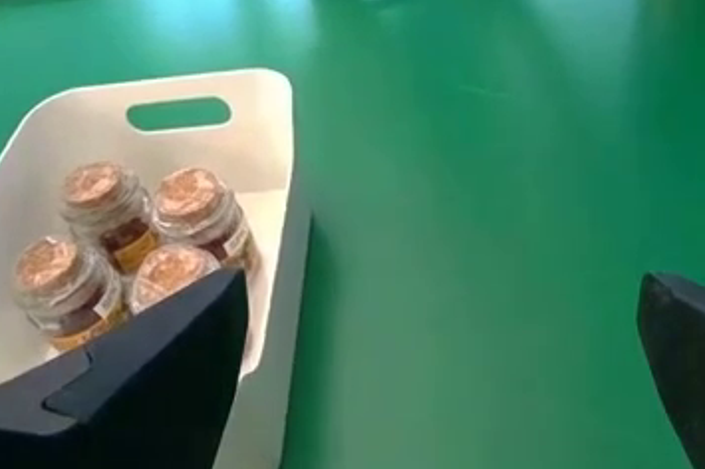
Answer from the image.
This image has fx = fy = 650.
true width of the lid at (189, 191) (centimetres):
3
